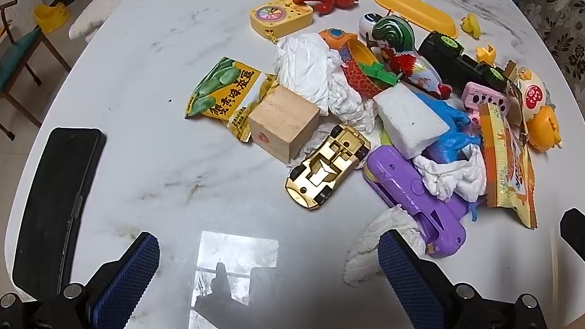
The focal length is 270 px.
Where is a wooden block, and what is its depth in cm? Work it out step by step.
Pixel: (285, 119)
Opposite edges: (263, 148), (300, 97)
Size in pixels = sqrt((300 - 263)**2 + (148 - 97)**2) = 63 px
Physical size ~ 4.4 cm
Depth = focal length * physical size / size in pixels = 270 * 4.4 / 63 = 18.9 cm
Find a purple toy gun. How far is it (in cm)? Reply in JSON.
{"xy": [390, 173], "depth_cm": 16.4}
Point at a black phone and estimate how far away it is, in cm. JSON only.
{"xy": [66, 169], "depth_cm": 19.1}
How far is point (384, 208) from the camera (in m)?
0.177
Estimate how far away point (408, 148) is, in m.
0.156
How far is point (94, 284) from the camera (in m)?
0.067
